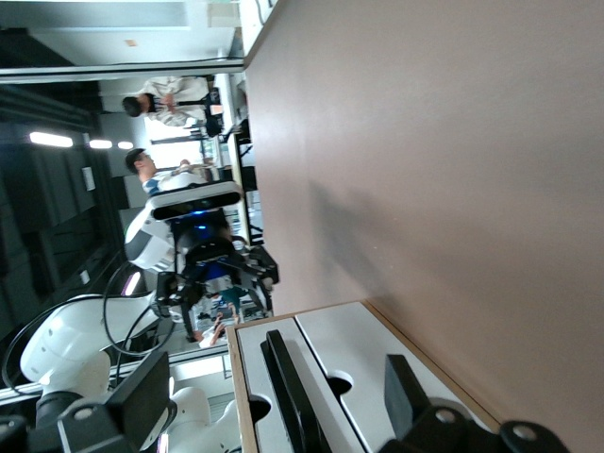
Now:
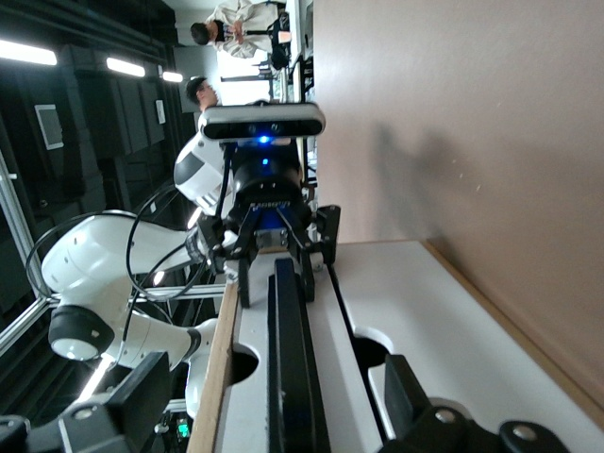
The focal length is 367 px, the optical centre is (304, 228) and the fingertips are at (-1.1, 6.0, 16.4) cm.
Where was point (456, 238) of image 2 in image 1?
[391, 297]
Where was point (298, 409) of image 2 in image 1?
[309, 418]
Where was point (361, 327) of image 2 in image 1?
[331, 371]
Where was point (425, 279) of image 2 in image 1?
[370, 333]
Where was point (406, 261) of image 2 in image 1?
[352, 319]
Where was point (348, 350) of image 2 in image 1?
[326, 386]
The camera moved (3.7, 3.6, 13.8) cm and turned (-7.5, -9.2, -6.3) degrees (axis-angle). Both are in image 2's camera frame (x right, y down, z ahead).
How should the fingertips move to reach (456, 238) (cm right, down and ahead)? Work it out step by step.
Match in image 1: (391, 297)
Lens distortion: small
Without the rotation = (391, 297) rotated by (7.5, 9.2, 6.3) degrees = (448, 263)
Disparity in y = 263 − 238 = 25 px
Pixels from centre = 263 − 228 = 35 px
Depth = (focal length × move down − pixels from centre × move ahead) ÷ disparity = (367 × 3.6 − 35 × 13.8) ÷ 25 = (1321.2 − 483) ÷ 25 = 838.2 ÷ 25 = 33.5 cm
Right of the camera = (x − centre x) × depth ÷ focal length = (456 − 304) × 33.5 ÷ 367 = 13.9 cm
Down from the camera = (y − centre y) × depth ÷ focal length = (238 − 228) × 33.5 ÷ 367 = 0.9 cm
Offset = (right, down, depth) − fingertips = (13.9, 0.9, 33.5) − (-1.1, 6.0, 16.4) = (15.0, -5.1, 17.1) cm
Between the fingers? no
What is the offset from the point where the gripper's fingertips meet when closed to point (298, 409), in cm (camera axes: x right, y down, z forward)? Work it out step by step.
Match in image 1: (309, 418)
Lens distortion: small
Without the rotation = (309, 418) rotated by (7.5, 9.2, 6.3) degrees = (349, 365)
Disparity in x = 349 − 298 = 51 px
Pixels from centre = 349 − 304 = 45 px
Depth = (focal length × move right − pixels from centre × move ahead) ÷ disparity = (367 × 3.7 − 45 × 13.8) ÷ 51 = (1357.9 − 621) ÷ 51 = 736.9 ÷ 51 = 14.4 cm
Right of the camera = (x − centre x) × depth ÷ focal length = (298 − 304) × 14.4 ÷ 367 = -0.2 cm
Down from the camera = (y − centre y) × depth ÷ focal length = (409 − 228) × 14.4 ÷ 367 = 7.1 cm
Offset = (right, down, depth) − fingertips = (-0.2, 7.1, 14.4) − (-1.1, 6.0, 16.4) = (0.9, 1.1, -2.0) cm
Between the fingers? maybe
